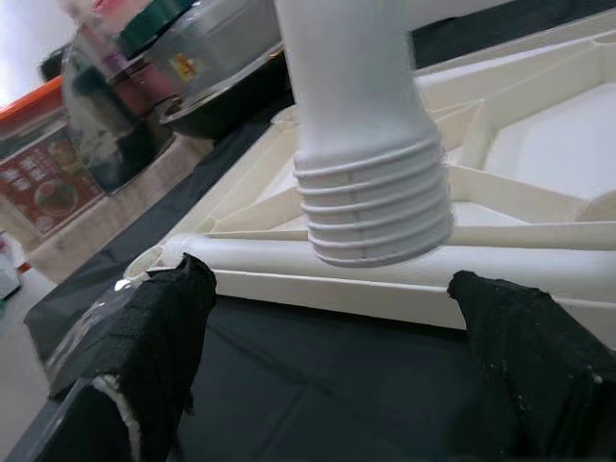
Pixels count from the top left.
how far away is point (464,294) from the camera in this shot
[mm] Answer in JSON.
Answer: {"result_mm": 99}
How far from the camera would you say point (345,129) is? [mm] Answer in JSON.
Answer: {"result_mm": 116}
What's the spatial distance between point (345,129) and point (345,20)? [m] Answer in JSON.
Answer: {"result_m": 0.029}
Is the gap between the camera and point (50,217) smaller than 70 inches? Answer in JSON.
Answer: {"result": true}
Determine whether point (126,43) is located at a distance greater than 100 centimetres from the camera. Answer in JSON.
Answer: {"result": false}
